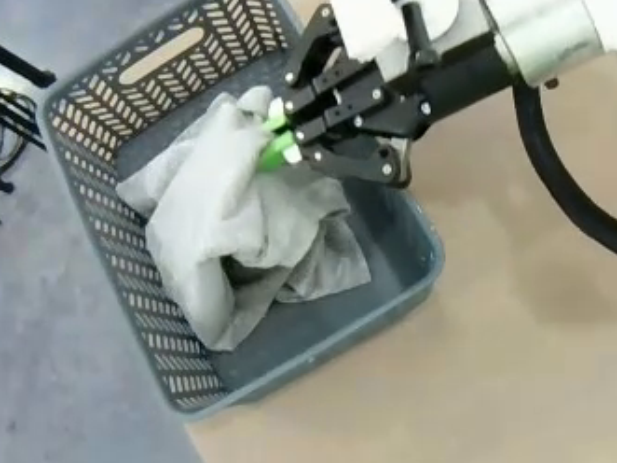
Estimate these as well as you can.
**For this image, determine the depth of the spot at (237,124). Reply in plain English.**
The camera is 52.0 centimeters from the spot at (237,124).

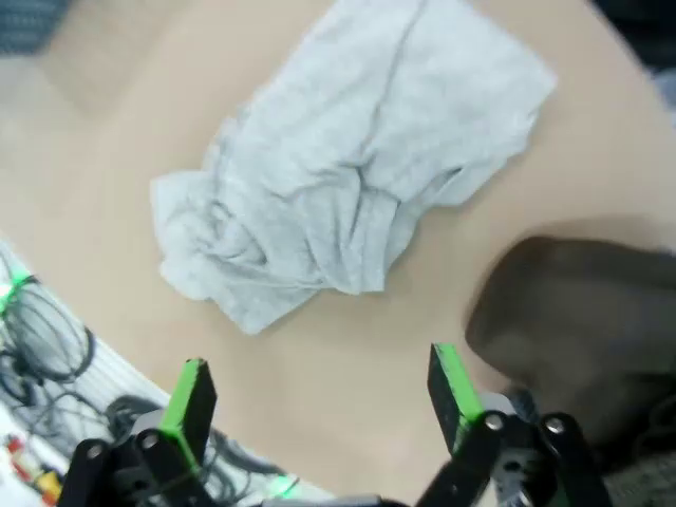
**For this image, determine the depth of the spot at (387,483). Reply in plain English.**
The camera is 43.4 centimeters from the spot at (387,483).

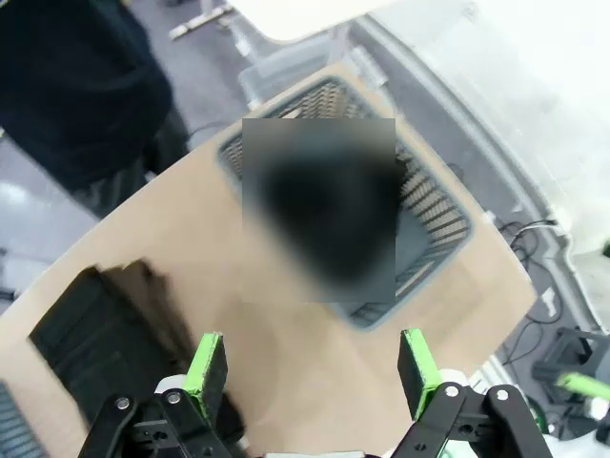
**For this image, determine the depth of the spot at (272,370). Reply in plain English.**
The camera is 48.9 centimeters from the spot at (272,370).

